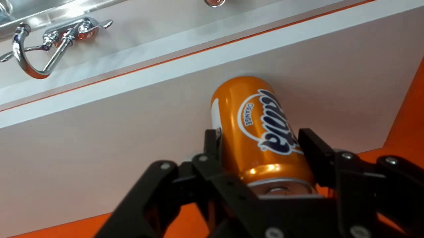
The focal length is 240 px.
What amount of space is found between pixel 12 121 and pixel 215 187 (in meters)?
0.22

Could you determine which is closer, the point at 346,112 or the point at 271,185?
the point at 271,185

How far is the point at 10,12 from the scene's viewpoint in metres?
0.67

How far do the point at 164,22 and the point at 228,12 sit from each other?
0.595 feet

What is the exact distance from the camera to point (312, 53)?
7.76 inches

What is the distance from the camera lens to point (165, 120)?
0.23 metres

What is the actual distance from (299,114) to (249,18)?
0.48 metres

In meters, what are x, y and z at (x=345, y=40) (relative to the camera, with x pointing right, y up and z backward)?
(0.104, 0.060, -0.192)

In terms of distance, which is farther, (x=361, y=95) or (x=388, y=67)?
(x=361, y=95)

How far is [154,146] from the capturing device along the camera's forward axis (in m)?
0.26

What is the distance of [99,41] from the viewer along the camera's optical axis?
0.69 meters

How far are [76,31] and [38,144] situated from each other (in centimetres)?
50.5

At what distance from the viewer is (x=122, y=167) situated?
277 millimetres

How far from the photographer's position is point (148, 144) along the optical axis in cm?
25.3

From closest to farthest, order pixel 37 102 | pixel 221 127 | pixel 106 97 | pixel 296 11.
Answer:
pixel 221 127, pixel 106 97, pixel 37 102, pixel 296 11

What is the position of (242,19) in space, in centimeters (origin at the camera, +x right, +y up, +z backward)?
(7.7, 26.3, -65.5)

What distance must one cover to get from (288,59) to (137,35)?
59.0 centimetres

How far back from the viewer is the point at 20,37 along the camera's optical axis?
458 millimetres

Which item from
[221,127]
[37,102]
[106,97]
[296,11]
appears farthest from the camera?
[296,11]

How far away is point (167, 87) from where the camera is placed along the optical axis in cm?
20.4

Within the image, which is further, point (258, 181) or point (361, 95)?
point (361, 95)

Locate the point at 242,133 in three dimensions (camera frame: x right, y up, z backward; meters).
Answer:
(0.017, -0.010, -0.149)

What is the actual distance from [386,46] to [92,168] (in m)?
0.31
